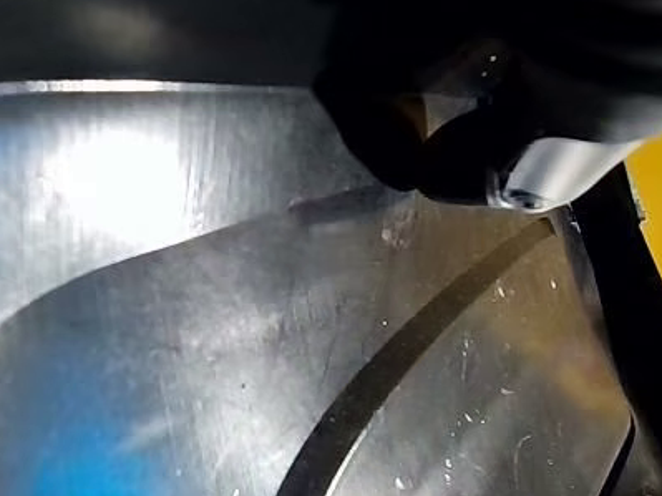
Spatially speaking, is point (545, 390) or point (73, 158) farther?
point (545, 390)

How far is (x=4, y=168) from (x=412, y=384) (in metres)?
0.09

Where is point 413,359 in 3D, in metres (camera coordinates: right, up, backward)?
(0.019, -0.026, -0.118)

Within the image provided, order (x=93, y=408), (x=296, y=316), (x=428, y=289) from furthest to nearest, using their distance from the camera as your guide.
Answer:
(x=428, y=289) → (x=296, y=316) → (x=93, y=408)

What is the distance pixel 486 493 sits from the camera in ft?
0.44

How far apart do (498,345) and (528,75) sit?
2.77 inches

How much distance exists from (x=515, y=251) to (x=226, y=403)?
0.10 meters

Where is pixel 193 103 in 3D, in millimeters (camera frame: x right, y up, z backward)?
(-27, 29, -98)

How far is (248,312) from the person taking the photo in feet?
0.32

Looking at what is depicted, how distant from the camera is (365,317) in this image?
4.63 inches

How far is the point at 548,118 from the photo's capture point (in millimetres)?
106

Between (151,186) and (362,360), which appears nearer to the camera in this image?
(151,186)

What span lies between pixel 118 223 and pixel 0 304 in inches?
0.86

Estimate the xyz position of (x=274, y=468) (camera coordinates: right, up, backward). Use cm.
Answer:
(-1.0, -3.9, -8.7)

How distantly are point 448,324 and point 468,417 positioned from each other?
0.076 feet

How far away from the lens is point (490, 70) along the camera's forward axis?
121 mm

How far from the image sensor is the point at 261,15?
0.10m

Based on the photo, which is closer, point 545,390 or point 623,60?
point 623,60

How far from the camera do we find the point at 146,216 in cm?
8.6

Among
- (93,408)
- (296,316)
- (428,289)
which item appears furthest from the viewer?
(428,289)

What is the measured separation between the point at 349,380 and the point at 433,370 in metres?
0.03

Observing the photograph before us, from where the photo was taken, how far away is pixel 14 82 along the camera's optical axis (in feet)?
0.24

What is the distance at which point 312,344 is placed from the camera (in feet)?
0.34
